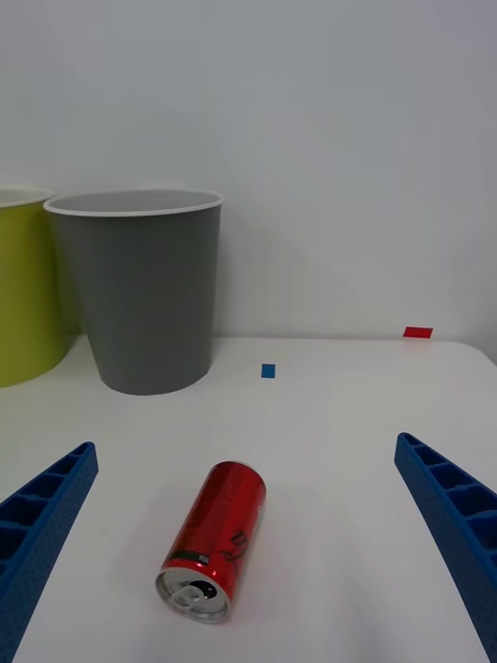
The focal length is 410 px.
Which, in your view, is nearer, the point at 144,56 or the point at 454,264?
the point at 144,56

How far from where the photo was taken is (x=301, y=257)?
607mm

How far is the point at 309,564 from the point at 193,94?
21.22 inches

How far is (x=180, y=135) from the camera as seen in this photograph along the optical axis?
54.0 centimetres

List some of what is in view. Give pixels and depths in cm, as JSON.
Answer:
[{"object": "can", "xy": [215, 539], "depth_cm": 27.7}]

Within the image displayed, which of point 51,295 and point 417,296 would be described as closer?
point 51,295

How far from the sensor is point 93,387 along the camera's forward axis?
1.724 ft

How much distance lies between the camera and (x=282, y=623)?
276 mm

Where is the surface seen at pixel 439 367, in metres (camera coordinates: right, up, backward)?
(0.279, -0.047, -0.579)

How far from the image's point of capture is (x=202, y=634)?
0.27 metres

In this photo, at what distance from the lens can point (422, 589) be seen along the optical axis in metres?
0.30

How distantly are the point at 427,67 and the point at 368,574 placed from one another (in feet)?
1.83

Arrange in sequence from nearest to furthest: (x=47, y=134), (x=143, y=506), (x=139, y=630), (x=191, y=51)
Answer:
(x=139, y=630)
(x=143, y=506)
(x=191, y=51)
(x=47, y=134)

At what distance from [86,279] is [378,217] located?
1.312 feet

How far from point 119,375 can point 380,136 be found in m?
0.46

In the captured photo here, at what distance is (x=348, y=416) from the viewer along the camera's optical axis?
47.7cm

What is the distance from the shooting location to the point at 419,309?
0.64m

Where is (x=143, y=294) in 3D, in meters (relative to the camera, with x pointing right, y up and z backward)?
(-0.109, 0.043, -0.442)
